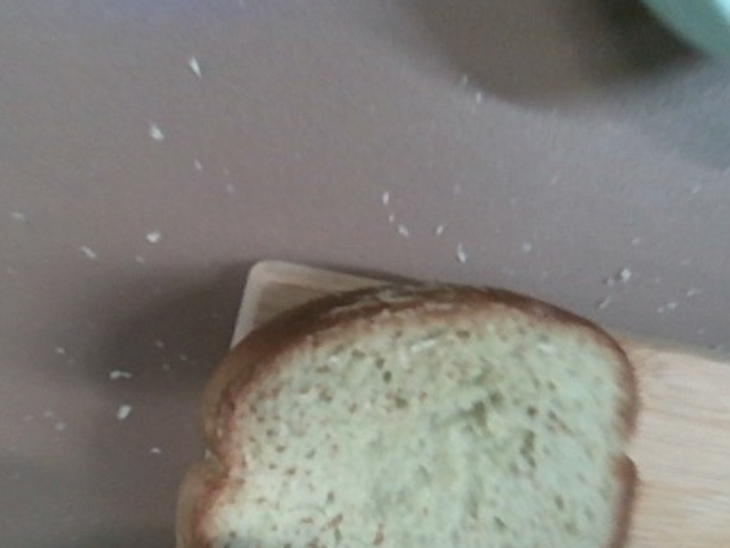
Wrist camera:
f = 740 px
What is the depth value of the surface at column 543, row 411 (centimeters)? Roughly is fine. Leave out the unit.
17
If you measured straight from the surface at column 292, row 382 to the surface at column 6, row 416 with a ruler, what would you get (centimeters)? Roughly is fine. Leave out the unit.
7
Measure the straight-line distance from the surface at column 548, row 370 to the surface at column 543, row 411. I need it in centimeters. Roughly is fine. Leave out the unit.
1
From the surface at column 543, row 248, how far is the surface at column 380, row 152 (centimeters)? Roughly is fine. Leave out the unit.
5
